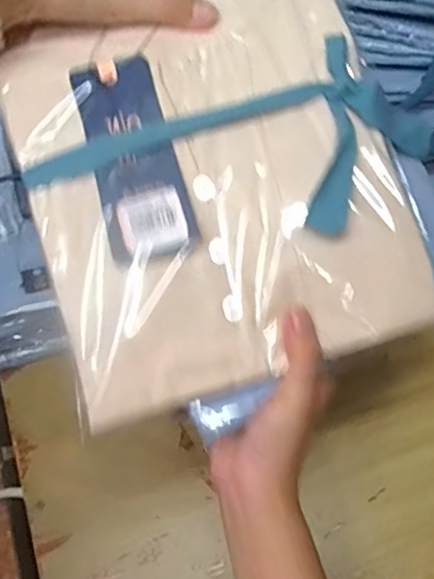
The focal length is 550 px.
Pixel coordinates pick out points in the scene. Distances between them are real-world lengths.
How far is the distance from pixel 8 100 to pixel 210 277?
15.8 centimetres

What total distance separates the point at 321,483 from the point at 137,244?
28.3cm

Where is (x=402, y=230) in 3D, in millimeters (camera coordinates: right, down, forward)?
(107, -33, 312)

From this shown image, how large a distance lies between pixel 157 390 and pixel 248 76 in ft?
0.625

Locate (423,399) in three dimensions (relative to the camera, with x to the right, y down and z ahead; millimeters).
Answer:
(196, 105, 495)

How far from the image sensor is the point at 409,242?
31.1cm

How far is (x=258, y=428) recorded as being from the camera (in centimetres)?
30.3

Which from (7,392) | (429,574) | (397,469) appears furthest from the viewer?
(7,392)

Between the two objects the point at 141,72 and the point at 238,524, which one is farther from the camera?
the point at 141,72

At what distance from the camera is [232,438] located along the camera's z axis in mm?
309

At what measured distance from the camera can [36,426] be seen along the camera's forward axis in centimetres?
51.2

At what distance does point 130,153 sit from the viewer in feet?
1.076

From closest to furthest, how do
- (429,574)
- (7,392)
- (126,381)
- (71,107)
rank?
(126,381), (71,107), (429,574), (7,392)

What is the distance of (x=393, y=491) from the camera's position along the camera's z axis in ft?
1.492

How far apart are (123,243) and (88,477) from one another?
0.260 meters

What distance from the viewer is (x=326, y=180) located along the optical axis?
0.303m

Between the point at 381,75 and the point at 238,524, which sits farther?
the point at 381,75

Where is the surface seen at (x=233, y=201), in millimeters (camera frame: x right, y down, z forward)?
(10, -48, 316)

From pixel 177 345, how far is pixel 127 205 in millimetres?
83

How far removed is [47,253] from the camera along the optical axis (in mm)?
325

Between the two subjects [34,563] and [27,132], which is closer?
[27,132]

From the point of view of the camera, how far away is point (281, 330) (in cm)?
30.7

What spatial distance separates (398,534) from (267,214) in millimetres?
307
